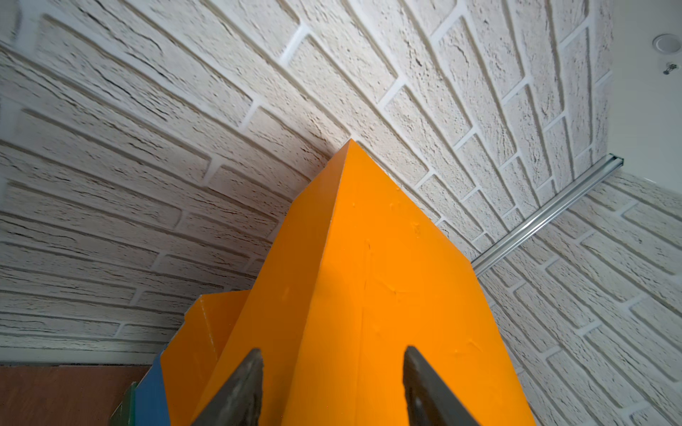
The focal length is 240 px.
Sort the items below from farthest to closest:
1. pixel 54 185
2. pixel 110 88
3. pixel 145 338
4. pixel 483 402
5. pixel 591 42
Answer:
1. pixel 145 338
2. pixel 591 42
3. pixel 54 185
4. pixel 110 88
5. pixel 483 402

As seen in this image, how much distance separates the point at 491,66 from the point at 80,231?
0.623m

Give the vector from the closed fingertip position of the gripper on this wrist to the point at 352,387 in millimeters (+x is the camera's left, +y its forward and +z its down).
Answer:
(-8, 22, 28)

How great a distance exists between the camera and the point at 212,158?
323 millimetres

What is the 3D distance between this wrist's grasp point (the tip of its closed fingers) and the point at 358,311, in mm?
53

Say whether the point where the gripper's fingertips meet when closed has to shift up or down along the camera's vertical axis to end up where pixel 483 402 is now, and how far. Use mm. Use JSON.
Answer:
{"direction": "down", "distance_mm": 94}

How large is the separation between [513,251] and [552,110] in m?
0.391

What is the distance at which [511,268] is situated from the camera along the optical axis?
679 mm

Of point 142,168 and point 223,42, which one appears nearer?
point 223,42

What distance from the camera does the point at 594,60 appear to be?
0.399 metres

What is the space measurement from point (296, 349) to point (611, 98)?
71.8 cm

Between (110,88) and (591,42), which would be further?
(591,42)

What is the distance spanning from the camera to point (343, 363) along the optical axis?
12.0 centimetres

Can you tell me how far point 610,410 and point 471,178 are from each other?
0.524m

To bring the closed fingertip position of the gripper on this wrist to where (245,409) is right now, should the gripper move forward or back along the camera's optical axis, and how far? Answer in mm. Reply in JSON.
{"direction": "back", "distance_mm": 22}

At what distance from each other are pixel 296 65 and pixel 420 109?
0.189 meters

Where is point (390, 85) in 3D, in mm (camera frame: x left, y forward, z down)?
(-74, 325, -167)

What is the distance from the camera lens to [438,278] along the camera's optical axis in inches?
9.87

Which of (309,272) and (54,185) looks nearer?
(309,272)

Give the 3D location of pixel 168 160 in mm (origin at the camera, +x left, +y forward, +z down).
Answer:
(217, 308, -67)

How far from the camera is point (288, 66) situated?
28.1 centimetres

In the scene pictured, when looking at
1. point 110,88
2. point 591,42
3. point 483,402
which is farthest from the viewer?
point 591,42

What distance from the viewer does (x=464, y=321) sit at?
242 millimetres

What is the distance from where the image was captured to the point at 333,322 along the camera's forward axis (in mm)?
129

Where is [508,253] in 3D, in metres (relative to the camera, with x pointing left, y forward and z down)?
(-0.496, 0.686, 0.099)

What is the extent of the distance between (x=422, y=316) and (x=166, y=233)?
0.381m

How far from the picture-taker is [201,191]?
13.66 inches
